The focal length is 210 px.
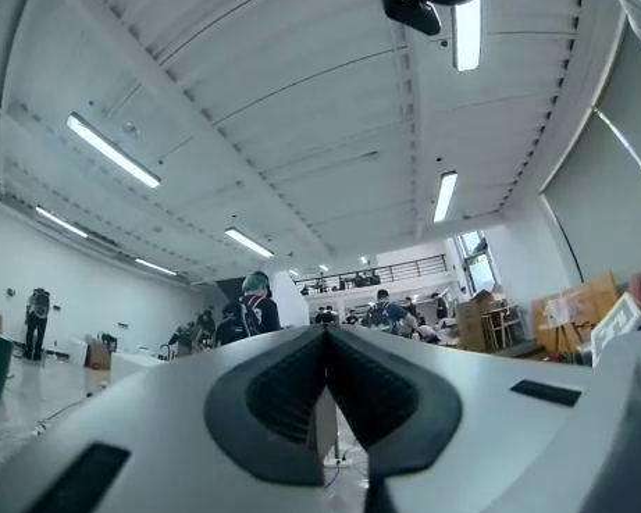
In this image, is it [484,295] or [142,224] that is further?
[484,295]

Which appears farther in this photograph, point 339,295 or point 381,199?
point 339,295

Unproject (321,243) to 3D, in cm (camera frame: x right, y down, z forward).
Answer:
(2.7, -25.1, 428.5)

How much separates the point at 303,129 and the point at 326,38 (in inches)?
34.56

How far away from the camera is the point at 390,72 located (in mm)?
1276

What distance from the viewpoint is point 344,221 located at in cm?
363.3

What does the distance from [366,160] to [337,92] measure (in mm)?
939

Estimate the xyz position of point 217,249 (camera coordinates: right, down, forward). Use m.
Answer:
(-2.250, -0.110, 4.373)

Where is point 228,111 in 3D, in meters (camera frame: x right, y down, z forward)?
(-0.848, -1.288, 1.545)

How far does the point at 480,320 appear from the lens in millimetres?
3876

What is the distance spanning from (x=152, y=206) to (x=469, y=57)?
4.162 meters

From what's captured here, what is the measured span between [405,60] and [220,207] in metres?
2.972

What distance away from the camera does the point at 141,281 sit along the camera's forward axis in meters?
4.345

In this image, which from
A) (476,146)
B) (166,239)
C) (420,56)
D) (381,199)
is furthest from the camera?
(166,239)

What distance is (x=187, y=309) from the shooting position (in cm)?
499.0

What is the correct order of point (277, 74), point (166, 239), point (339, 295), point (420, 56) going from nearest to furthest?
1. point (420, 56)
2. point (277, 74)
3. point (166, 239)
4. point (339, 295)

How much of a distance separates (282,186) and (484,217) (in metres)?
4.048

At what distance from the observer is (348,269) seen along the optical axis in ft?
19.431

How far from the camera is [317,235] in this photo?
407.2 cm

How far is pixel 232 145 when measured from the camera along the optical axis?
6.279 ft

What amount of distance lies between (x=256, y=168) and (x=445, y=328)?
5.264 m

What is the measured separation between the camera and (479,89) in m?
1.323

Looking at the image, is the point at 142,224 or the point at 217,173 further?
the point at 142,224
